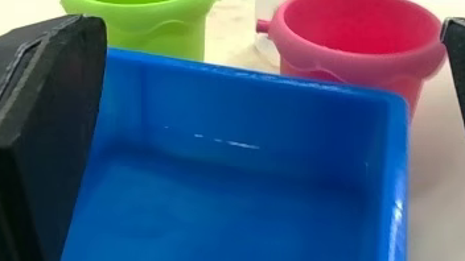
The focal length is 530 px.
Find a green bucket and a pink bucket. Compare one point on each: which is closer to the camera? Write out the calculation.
Green bucket: at (163, 11), depth ≈ 37.0 cm
Pink bucket: at (342, 34), depth ≈ 40.8 cm
Compare the depths: 37.0 < 40.8
Answer: green bucket
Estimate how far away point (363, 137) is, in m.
0.30
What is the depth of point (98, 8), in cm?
35.9
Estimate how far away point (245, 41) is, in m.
0.52
